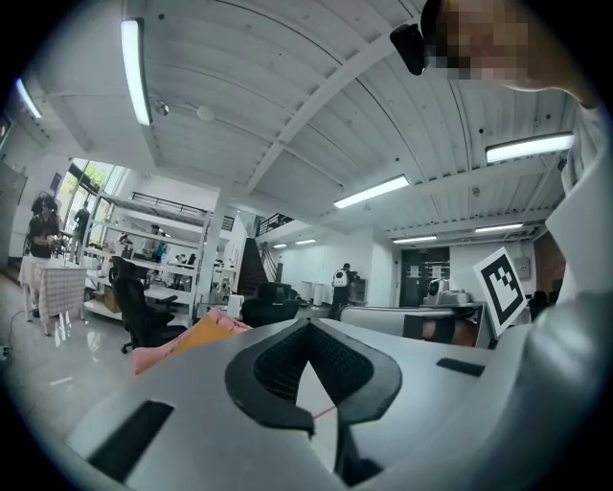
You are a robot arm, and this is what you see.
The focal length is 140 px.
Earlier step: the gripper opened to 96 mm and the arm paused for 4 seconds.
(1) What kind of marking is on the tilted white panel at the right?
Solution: A black-and-white square marker
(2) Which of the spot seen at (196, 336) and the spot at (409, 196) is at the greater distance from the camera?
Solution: The spot at (409, 196).
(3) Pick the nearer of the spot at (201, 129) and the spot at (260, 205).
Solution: Going with the spot at (201, 129).
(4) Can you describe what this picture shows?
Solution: A wide-angle view from a gripper over a pale surface shows a bright, white indoor workspace with office chairs, shelves, long ceiling lights and several people.
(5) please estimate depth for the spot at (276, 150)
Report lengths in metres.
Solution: Roughly 1.64 m.
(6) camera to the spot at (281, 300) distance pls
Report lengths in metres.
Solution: Estimated at 1.10 m.
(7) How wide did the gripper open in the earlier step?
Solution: The gripper opened to 96 mm.
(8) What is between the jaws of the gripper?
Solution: A thin white piece, like paper
